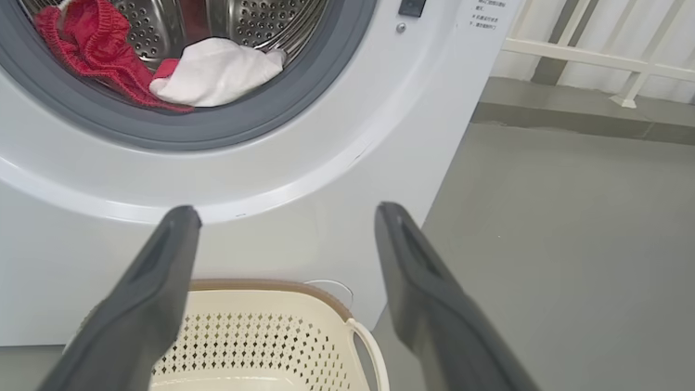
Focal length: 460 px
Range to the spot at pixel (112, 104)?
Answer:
about 388mm
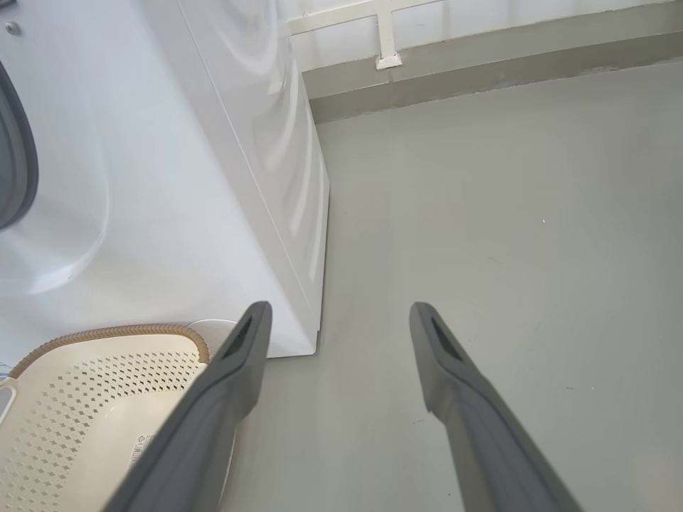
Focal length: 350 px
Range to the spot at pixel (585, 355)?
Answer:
about 426mm
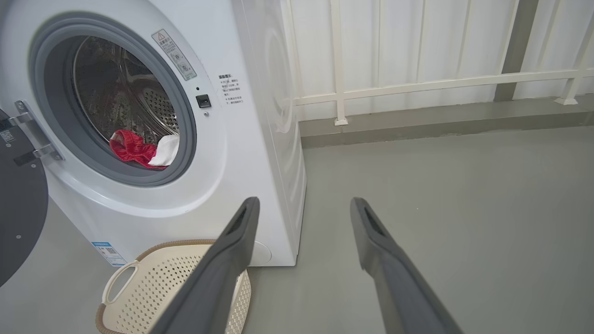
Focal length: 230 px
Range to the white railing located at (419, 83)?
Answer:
about 1081mm
